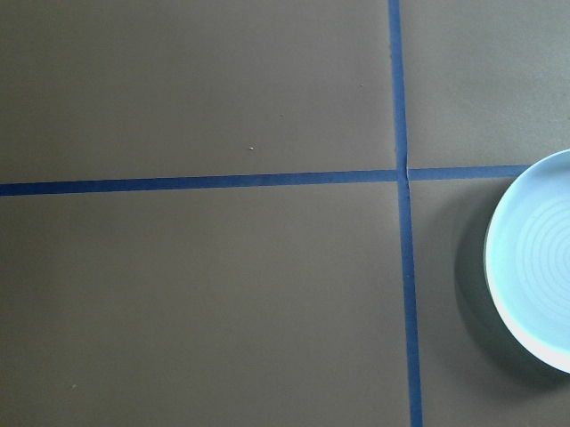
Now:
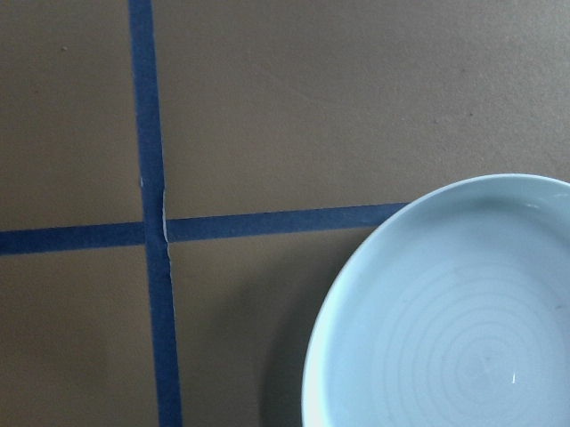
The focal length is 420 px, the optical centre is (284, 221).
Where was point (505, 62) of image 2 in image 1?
out of view
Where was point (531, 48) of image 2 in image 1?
out of view
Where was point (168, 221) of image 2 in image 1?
[409, 169]
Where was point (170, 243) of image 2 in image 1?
[410, 181]
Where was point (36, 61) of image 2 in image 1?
[349, 91]
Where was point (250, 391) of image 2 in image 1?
[450, 261]
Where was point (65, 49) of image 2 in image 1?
[362, 85]
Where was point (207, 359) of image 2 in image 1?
[427, 242]
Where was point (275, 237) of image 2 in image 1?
[463, 180]
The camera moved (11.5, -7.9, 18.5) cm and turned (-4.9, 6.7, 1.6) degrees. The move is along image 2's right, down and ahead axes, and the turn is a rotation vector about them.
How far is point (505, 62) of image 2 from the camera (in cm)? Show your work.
Match in image 1: out of view, so can't triangulate
Estimated depth ≈ 20.9 cm
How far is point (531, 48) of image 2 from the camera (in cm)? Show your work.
Match in image 1: out of view, so can't triangulate
Estimated depth ≈ 21.1 cm
